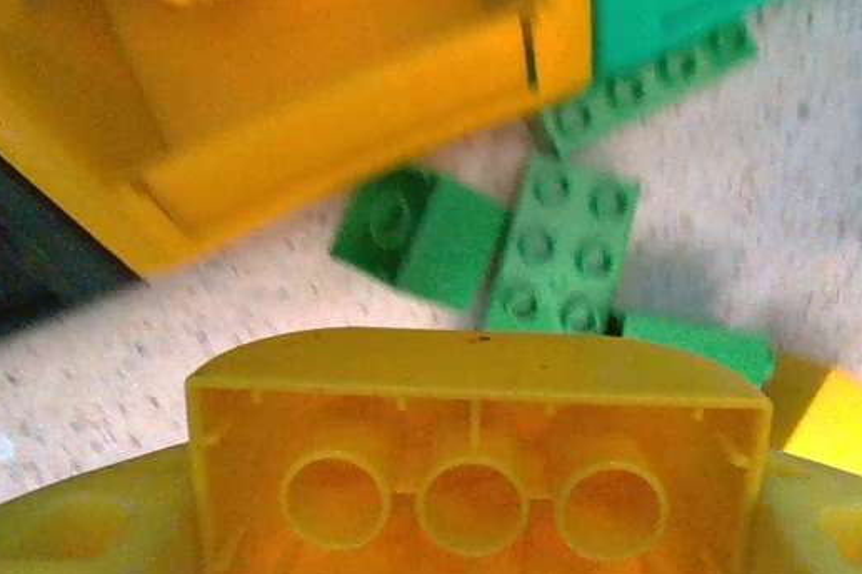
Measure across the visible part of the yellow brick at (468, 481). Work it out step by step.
Real size ≈ 6.3 cm
Edges: (193, 475), (757, 489)
Size in pixels = √((757 − 193)² + (489 − 475)²) = 564 px
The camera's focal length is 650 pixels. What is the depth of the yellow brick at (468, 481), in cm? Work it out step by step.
Distance = focal length × real size ÷ size in pixels = 650 × 6.3 ÷ 564 = 7.3 cm
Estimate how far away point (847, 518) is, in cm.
6.8
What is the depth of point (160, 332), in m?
0.184
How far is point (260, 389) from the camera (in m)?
0.070
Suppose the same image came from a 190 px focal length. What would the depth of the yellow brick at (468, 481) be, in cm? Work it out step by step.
Distance = focal length × real size ÷ size in pixels = 190 × 6.3 ÷ 564 = 2.1 cm
